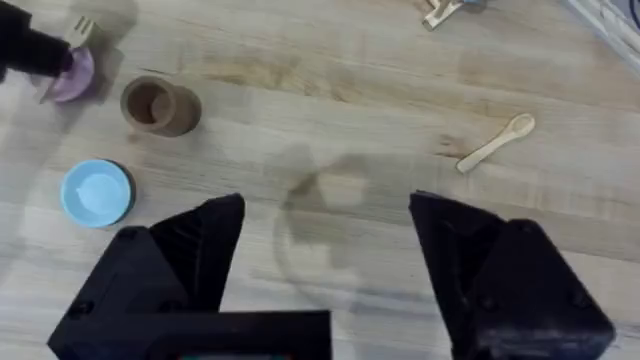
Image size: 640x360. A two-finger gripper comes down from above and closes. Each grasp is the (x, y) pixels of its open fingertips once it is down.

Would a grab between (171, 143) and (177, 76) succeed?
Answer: Yes

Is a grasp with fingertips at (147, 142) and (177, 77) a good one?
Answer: Yes

